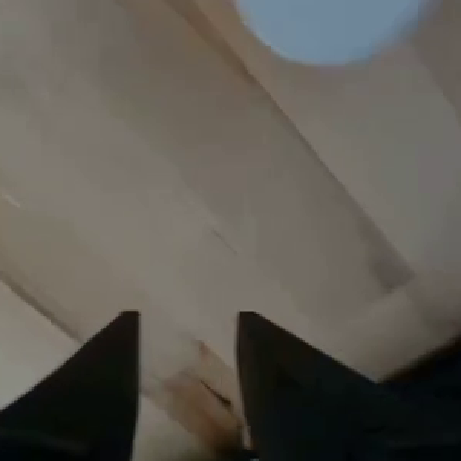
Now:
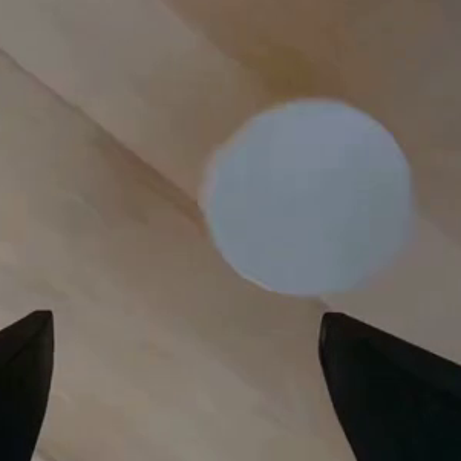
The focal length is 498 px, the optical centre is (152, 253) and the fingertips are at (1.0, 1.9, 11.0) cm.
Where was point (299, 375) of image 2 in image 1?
[251, 199]
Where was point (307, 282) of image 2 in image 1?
[318, 43]
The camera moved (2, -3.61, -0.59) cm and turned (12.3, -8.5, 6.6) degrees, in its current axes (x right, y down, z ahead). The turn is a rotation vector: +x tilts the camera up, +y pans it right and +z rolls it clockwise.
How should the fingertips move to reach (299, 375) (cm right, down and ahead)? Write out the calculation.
Match in image 1: (251, 199)
Lens distortion: small
Without the rotation = (251, 199) rotated by (-12.3, 8.5, -6.6) degrees = (329, 290)
Parallax in y = 290 − 375 = -85 px
Pixels from centre = 290 − 253 = 37 px
Depth = (focal length × move down − pixels from centre × move ahead) ÷ parallax = (498 × (-3.61) − 37 × (-0.59)) ÷ (-85) = (-1797.78 − (-21.83)) ÷ (-85) = -1775.95 ÷ (-85) = 20.9 cm
Right of the camera = (x − centre x) × depth ÷ focal length = (299 − 152) × 20.9 ÷ 498 = 6.2 cm
Down from the camera = (y − centre y) × depth ÷ focal length = (375 − 253) × 20.9 ÷ 498 = 5.1 cm
From the fingertips = (right, down, depth) − fingertips = (6.2, 5.1, 20.9) − (1.0, 1.9, 11.0) = (5.2, 3.2, 9.9) cm
Between the fingers? no
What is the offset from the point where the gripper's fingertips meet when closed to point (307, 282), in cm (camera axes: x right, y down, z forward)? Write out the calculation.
Match in image 1: (318, 43)
Lens distortion: small
Without the rotation = (318, 43) rotated by (-12.3, 8.5, -6.6) degrees = (370, 131)
Parallax in y = 131 − 282 = -151 px
Pixels from centre = 131 − 253 = -122 px
Depth = (focal length × move down − pixels from centre × move ahead) ÷ parallax = (498 × (-3.61) − (-122) × (-0.59)) ÷ (-151) = (-1797.78 − 71.98) ÷ (-151) = -1869.76 ÷ (-151) = 12.4 cm
Right of the camera = (x − centre x) × depth ÷ focal length = (307 − 152) × 12.4 ÷ 498 = 3.9 cm
Down from the camera = (y − centre y) × depth ÷ focal length = (282 − 253) × 12.4 ÷ 498 = 0.7 cm
From the fingertips = (right, down, depth) − fingertips = (3.9, 0.7, 12.4) − (1.0, 1.9, 11.0) = (2.9, -1.2, 1.4) cm
Between the fingers? no
